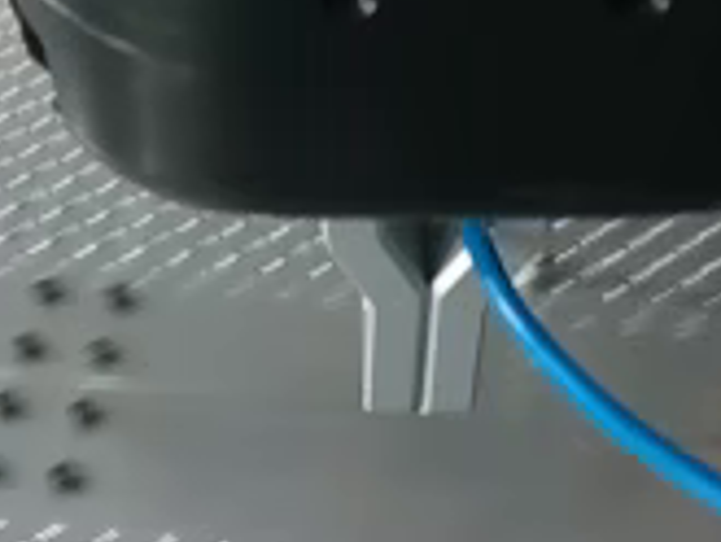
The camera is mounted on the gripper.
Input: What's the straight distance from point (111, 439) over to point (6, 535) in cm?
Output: 5
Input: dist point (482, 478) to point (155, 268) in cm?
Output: 17
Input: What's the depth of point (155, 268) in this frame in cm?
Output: 55
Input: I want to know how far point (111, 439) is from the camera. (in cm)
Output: 49
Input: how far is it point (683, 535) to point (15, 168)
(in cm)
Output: 33
